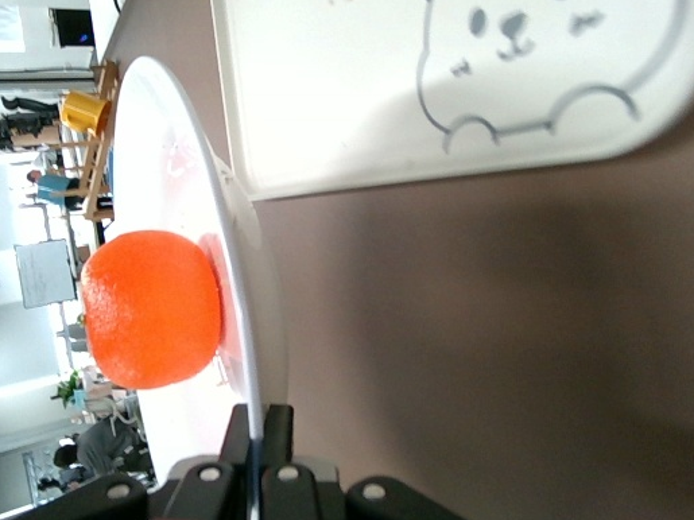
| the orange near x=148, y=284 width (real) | 5.4 cm |
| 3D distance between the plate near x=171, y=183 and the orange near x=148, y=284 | 5.8 cm |
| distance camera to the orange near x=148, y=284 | 21.0 cm |
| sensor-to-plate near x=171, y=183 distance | 24.6 cm |
